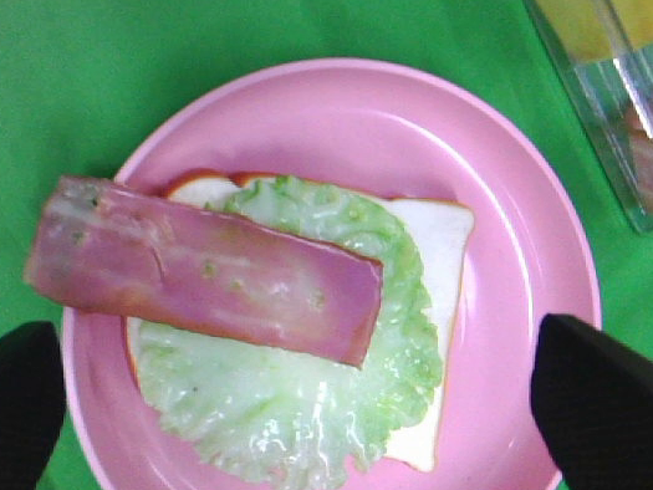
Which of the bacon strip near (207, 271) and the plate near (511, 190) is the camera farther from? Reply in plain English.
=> The plate is deeper.
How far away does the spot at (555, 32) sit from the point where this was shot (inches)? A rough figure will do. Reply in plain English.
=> It's 11 inches away.
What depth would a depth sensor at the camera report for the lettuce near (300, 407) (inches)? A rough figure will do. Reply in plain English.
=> 9 inches from the camera.
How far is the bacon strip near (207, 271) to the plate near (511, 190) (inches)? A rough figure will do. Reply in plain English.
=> Just about 5 inches.
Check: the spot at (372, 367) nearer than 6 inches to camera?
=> nope
